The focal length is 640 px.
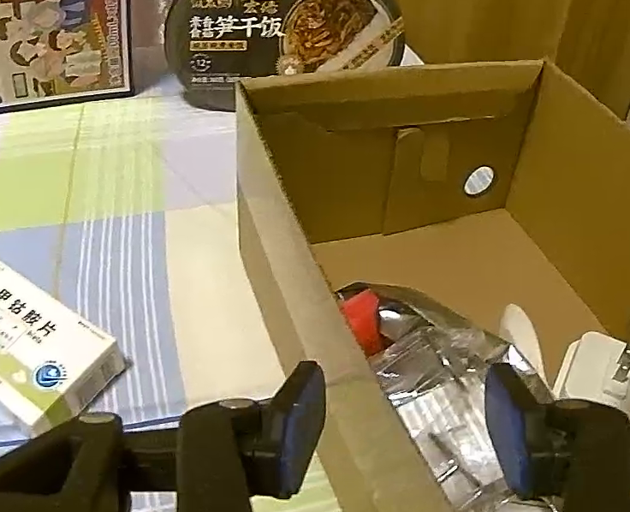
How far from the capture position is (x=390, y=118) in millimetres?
379

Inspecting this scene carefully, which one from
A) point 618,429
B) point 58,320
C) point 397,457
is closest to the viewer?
point 618,429

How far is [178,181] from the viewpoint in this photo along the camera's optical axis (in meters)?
0.480

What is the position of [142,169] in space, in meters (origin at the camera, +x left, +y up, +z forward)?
(0.137, 0.066, 0.488)

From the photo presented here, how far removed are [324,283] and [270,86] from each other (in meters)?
0.156

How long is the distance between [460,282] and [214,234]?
0.563 ft

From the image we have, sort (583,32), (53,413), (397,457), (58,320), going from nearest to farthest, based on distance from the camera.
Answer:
(397,457)
(53,413)
(58,320)
(583,32)

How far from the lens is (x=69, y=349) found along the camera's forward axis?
12.80 inches

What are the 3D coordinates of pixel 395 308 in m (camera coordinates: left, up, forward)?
(-0.040, -0.026, 0.313)

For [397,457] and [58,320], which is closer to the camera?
[397,457]

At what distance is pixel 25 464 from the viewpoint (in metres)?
0.083

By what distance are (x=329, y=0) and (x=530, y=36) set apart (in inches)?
15.57

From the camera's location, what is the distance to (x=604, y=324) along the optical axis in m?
0.388

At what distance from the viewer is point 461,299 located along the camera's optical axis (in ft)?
1.335

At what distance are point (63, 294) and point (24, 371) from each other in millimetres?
83

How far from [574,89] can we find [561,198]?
7.7cm

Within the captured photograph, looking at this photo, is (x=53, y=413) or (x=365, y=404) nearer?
(x=365, y=404)

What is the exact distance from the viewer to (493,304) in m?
0.405

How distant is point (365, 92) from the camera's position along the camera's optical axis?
360 millimetres

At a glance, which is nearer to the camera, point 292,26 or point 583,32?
point 292,26

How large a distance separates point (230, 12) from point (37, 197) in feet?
0.728

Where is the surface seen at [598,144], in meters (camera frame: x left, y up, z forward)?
(-0.173, 0.068, 0.360)

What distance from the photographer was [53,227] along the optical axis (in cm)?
43.2
